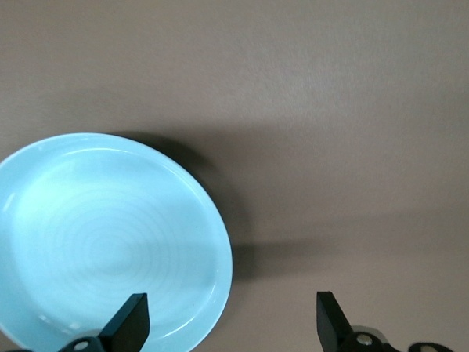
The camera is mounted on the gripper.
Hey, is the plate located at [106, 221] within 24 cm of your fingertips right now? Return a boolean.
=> True
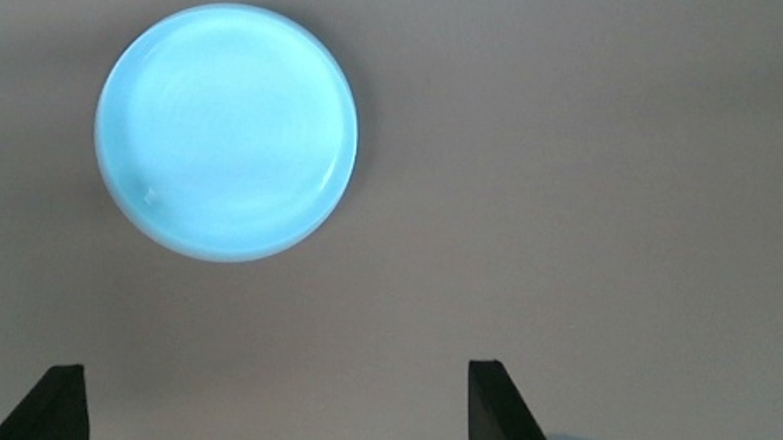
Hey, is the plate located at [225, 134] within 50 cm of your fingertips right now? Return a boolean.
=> True
